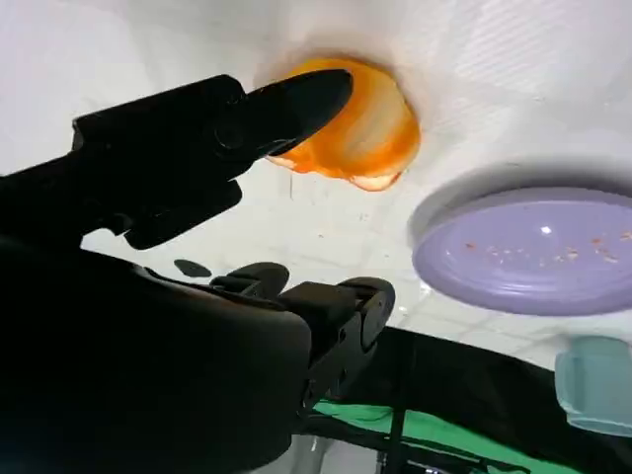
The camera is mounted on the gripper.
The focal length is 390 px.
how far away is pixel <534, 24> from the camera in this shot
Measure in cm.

About 18 cm.

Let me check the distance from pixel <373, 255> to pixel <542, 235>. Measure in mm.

roughly 157 mm

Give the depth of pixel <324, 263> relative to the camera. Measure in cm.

Somewhere near 45 cm.

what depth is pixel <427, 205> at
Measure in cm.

Looks like 31 cm.

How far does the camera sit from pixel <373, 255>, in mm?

Approximately 405 mm.

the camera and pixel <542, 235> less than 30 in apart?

yes

